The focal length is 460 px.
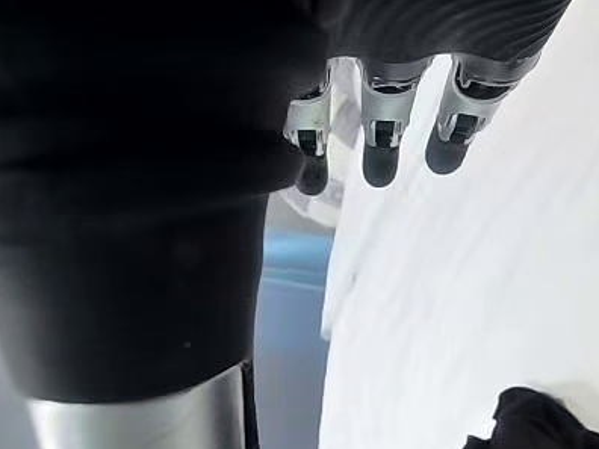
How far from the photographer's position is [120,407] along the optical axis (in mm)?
60

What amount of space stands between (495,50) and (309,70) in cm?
4.9

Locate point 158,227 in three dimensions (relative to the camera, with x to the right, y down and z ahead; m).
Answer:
(-0.016, 0.001, 0.054)

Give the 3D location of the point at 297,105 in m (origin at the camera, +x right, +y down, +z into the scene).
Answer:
(0.000, -0.033, 0.133)

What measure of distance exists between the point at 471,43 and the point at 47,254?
8.2 cm

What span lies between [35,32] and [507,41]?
0.262 feet

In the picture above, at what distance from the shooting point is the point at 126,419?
6.0 cm

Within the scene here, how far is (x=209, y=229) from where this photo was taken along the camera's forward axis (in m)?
0.057

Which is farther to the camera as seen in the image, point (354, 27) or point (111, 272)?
point (354, 27)

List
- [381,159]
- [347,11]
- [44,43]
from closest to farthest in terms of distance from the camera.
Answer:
[44,43] → [347,11] → [381,159]

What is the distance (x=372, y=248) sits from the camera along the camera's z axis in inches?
28.36

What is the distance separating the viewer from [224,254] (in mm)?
59

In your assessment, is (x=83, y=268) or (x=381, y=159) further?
(x=381, y=159)

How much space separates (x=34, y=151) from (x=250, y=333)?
0.037 m

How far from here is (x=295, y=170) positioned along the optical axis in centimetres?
6.8

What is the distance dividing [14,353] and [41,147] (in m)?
0.032

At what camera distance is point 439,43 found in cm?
9.3

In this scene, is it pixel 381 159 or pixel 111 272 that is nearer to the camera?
pixel 111 272

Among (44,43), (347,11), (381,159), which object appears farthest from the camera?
(381,159)

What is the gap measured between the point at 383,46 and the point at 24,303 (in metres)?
0.075

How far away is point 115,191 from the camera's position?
51mm

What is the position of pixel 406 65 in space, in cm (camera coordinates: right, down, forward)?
(2.4, -3.4, 10.5)

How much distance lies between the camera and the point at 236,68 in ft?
0.183
